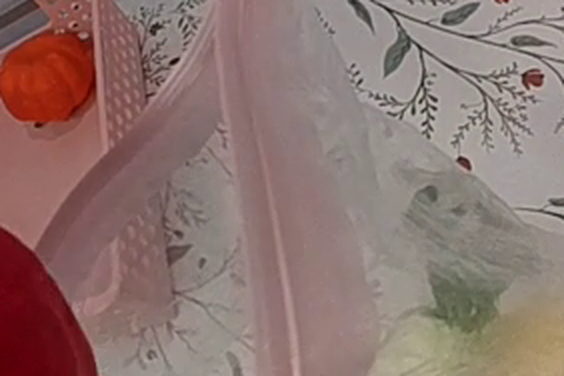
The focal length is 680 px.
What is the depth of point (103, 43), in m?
0.484
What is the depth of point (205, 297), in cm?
43.8
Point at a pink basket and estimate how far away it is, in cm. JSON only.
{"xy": [11, 171], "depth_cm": 57.1}
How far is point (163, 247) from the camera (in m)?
0.457
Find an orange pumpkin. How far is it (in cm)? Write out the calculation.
Location: (47, 77)
Opposite edges: (47, 33), (47, 121)
Span in pixels = 121 - 33 = 88 px
Physical span: about 7.4 cm
Distance from the camera = focal length * physical span / span in pixels = 680 * 7.4 / 88 = 57.2 cm
